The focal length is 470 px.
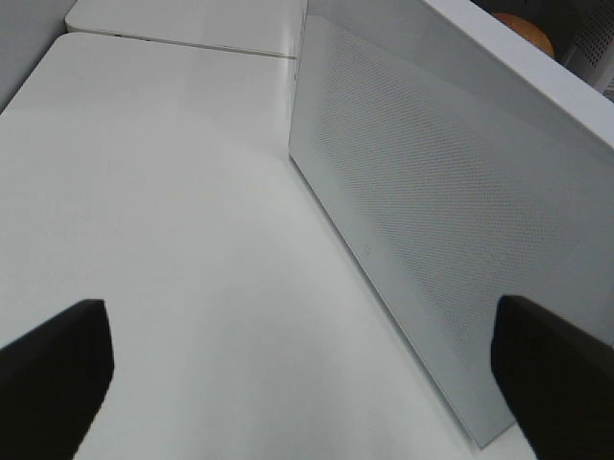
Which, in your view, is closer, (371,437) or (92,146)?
(371,437)

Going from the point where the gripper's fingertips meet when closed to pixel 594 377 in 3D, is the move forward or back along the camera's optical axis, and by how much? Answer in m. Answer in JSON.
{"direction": "back", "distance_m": 0.036}

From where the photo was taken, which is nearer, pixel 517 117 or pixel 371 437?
pixel 517 117

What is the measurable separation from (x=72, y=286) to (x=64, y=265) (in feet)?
0.077

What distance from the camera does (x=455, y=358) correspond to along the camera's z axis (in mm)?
343

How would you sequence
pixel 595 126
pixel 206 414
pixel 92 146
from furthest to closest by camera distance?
pixel 92 146 > pixel 206 414 > pixel 595 126

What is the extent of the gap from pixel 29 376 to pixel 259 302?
320mm

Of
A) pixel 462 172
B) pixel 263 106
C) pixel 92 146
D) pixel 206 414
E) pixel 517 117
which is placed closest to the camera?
pixel 517 117

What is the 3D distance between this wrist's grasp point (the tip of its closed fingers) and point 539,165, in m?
0.168

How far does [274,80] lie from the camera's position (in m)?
0.636

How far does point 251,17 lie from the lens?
2.449 feet

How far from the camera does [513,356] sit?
11.2 cm

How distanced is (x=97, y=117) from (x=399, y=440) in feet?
1.485

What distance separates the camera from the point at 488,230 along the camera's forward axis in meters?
0.275

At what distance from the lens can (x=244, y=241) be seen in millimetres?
445

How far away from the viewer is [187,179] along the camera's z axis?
19.40 inches

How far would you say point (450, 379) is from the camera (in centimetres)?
35.4

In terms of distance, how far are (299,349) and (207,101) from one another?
13.56 inches

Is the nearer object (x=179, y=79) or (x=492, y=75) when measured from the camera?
(x=492, y=75)

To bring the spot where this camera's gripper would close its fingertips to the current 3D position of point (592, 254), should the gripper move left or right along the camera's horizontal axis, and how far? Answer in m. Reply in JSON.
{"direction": "right", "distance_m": 0.131}

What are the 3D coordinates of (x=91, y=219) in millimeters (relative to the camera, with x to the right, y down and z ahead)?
(-198, 10, 442)

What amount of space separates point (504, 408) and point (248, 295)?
0.686 ft

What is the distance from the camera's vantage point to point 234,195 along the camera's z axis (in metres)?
0.485

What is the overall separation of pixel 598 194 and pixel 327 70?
0.253 meters

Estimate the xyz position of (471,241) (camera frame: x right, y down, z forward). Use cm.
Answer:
(10.2, 1.9, 29.0)

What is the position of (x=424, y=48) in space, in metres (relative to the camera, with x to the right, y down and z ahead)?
(0.072, -0.098, 0.289)

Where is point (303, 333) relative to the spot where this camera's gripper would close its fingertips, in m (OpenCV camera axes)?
(-0.001, 0.070, 0.267)
